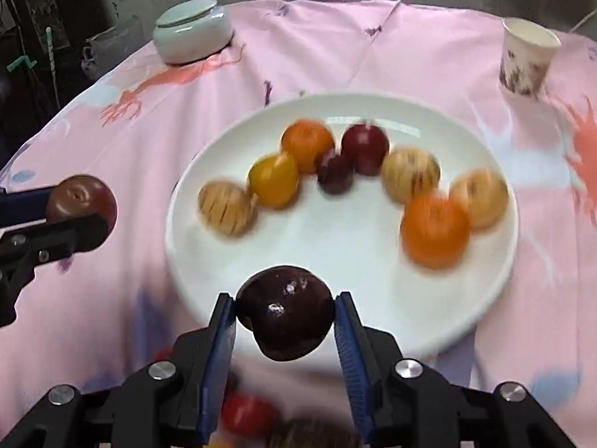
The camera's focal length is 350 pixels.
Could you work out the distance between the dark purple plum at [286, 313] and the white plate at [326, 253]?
roughly 14 centimetres
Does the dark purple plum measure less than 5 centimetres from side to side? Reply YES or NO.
YES
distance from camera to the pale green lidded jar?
roughly 49 centimetres
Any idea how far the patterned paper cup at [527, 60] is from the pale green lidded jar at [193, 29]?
roughly 47 centimetres
